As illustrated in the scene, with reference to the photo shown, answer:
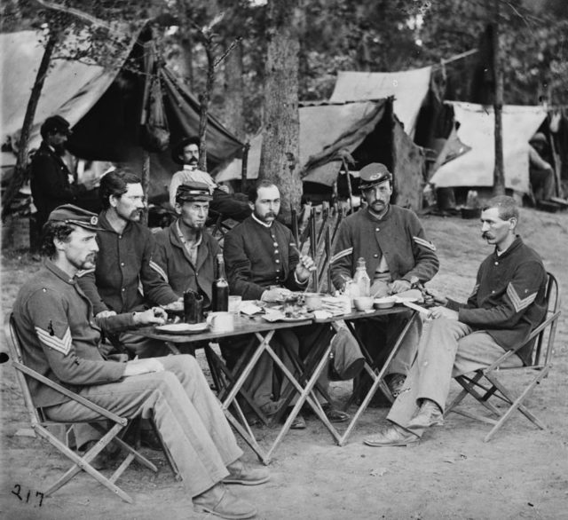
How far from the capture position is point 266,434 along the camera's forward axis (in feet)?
16.4

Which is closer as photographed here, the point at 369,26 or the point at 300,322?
the point at 300,322

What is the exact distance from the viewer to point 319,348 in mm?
4902

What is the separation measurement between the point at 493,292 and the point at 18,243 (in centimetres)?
654

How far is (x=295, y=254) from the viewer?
226 inches

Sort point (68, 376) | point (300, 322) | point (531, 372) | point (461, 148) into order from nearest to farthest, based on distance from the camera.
point (68, 376)
point (300, 322)
point (531, 372)
point (461, 148)

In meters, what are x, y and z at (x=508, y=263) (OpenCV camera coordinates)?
(1.33, 0.02, 5.05)

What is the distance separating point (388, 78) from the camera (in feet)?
54.4

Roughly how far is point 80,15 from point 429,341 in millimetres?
5755

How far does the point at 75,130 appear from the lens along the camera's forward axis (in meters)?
11.6

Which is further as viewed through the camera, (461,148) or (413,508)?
(461,148)

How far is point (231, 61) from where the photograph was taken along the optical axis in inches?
630

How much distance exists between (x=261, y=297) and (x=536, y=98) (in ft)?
59.6

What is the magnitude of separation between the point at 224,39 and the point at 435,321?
24.8ft

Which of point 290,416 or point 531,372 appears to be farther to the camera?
point 531,372

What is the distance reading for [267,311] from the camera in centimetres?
470

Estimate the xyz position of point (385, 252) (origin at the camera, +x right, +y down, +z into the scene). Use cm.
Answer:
(68, -5, 574)

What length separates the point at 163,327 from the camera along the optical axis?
13.8ft

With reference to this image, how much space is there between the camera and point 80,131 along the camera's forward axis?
1163 centimetres

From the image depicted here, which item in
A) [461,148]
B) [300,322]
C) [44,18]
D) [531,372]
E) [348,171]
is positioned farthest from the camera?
[461,148]

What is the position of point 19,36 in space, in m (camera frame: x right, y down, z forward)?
(-3.75, -3.17, 12.11)

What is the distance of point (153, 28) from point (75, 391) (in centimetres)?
694

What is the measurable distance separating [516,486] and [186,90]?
8.58 metres
